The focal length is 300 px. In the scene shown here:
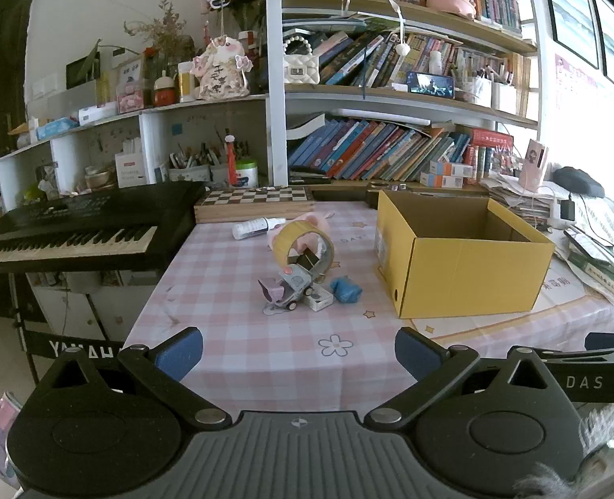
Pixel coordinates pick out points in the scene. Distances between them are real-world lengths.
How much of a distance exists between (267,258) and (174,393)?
1.523 feet

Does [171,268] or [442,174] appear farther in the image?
[442,174]

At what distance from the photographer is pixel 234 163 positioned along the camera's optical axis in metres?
0.789

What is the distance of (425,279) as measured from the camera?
0.347 metres

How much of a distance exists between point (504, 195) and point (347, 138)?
516 millimetres

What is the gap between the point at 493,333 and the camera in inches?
13.21

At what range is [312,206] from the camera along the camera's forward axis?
690mm

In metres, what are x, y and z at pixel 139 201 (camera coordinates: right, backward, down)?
(-0.449, -0.710, -0.133)

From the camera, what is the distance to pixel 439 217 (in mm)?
541

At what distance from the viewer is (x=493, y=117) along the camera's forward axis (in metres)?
0.844

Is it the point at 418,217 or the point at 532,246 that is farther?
the point at 418,217

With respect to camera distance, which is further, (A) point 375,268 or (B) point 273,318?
(A) point 375,268

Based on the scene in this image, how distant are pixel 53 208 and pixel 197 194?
1.783 ft

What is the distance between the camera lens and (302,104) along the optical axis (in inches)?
37.14

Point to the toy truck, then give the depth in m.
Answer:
[290,288], 0.389 m

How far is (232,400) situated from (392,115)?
834 mm

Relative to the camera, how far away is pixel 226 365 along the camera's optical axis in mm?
302

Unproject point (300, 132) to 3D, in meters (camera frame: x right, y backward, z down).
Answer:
(-0.017, -0.792, -0.327)
